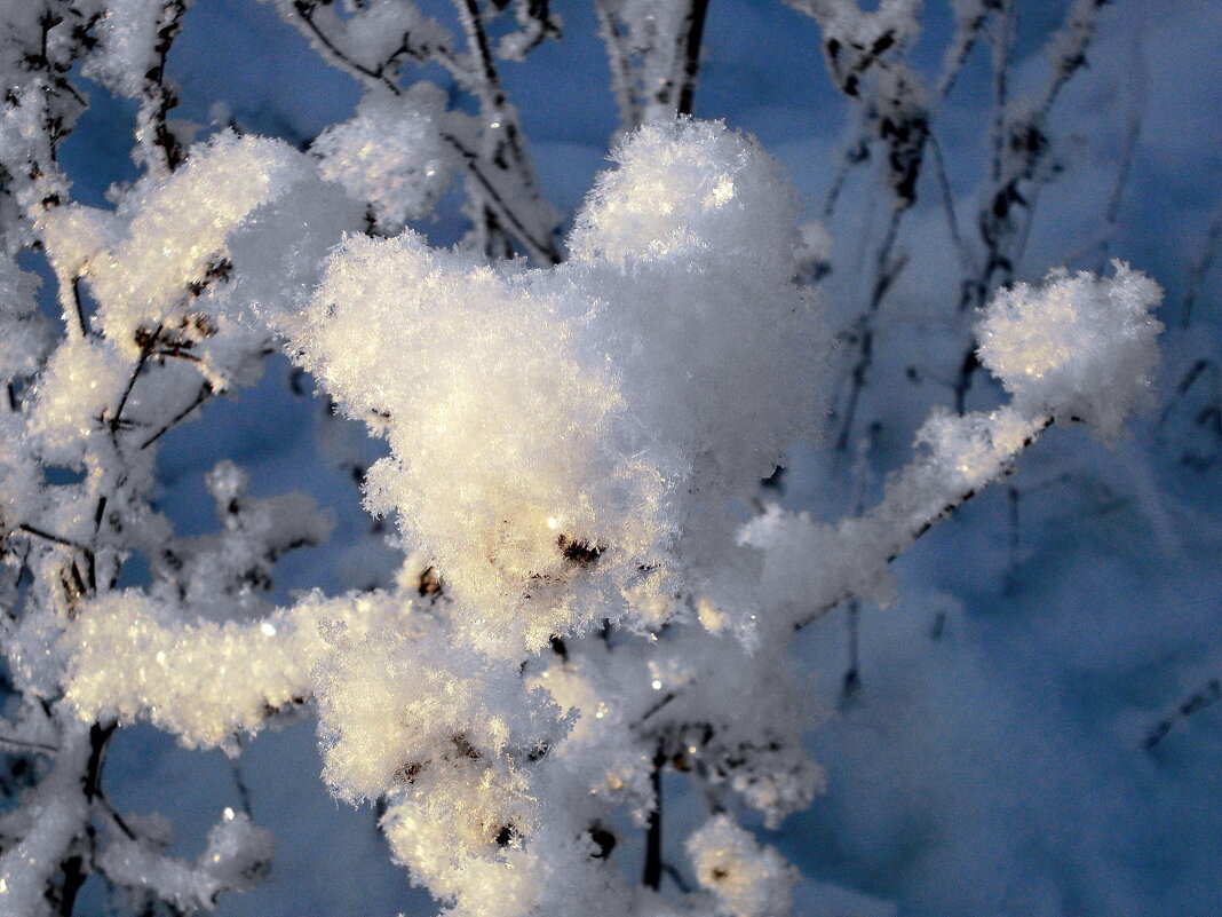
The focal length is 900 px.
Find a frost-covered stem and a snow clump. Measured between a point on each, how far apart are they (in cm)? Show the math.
Frost-covered stem: pixel (918, 513), depth ≈ 15.0 cm
Snow clump: pixel (1074, 345), depth ≈ 11.7 cm
Offset across the image ≈ 2.5 cm
Depth offset = 15.0 - 11.7 = 3.3 cm
Straight-line distance = √(offset across the image² + depth offset²) = √(2.5² + 3.3²) = 4.1 cm
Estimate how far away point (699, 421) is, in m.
0.090
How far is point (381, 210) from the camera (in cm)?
12.9
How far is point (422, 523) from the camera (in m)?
0.088
